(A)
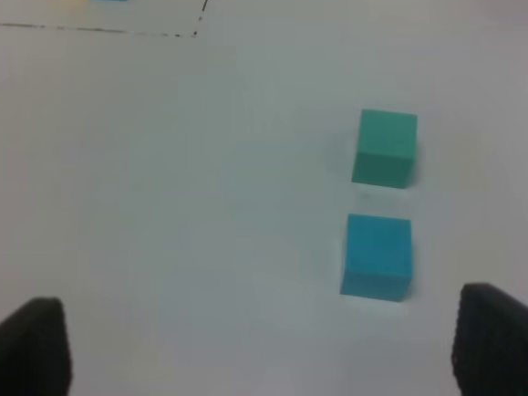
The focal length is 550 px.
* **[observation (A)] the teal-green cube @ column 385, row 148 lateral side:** Right
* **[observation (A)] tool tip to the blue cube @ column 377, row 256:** 23.5 cm
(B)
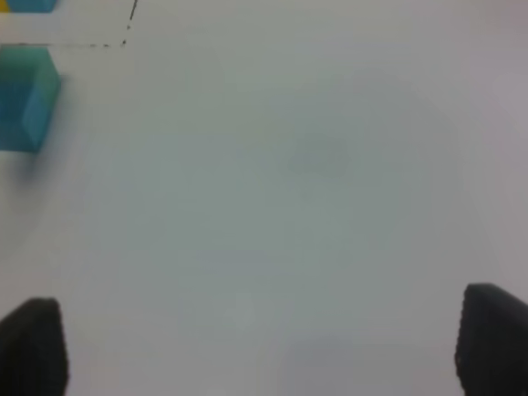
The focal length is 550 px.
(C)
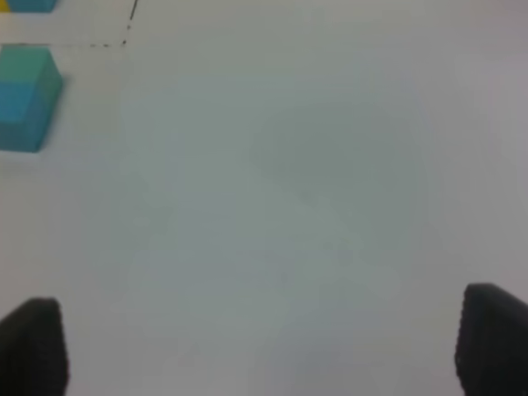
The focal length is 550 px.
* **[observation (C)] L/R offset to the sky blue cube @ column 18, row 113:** Left: 15.8 cm
